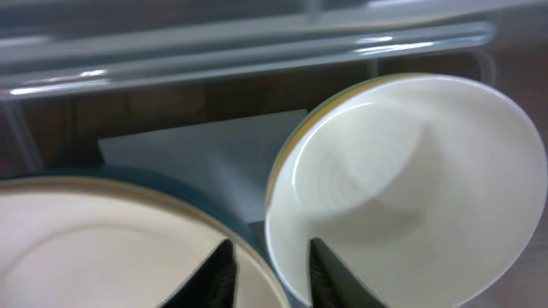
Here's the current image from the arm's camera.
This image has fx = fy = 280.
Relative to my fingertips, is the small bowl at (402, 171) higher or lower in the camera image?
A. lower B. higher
B.

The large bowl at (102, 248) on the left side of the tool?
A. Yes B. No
A.

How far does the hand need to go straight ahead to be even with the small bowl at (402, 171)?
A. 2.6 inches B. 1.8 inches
A.

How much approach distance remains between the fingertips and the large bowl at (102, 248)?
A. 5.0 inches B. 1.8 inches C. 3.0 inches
B.

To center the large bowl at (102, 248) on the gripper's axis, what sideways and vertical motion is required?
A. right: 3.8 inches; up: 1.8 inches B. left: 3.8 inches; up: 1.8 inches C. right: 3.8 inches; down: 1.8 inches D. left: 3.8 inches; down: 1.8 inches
D.

